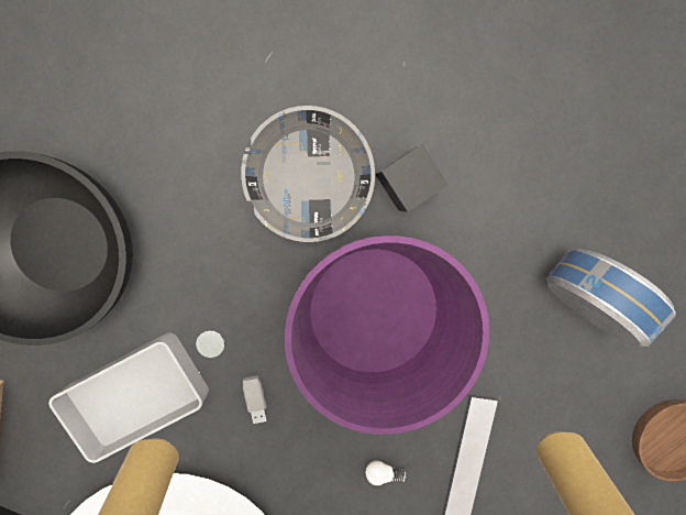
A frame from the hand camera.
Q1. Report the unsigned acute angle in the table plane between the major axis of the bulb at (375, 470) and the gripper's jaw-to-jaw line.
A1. ~7°.

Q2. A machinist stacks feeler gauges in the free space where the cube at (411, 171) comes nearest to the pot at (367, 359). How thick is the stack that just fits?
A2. ~2.1 cm.

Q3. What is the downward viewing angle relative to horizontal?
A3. ~81°.

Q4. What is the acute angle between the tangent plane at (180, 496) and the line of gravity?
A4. ~74°.

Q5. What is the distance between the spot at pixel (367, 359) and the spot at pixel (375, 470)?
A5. ~9.9 cm.

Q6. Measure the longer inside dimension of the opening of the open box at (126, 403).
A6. ~10.6 cm.

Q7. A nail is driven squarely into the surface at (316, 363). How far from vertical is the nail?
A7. ~77°.

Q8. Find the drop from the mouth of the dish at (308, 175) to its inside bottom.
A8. ~2.7 cm.

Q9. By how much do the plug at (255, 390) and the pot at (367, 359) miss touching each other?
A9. ~5.3 cm.

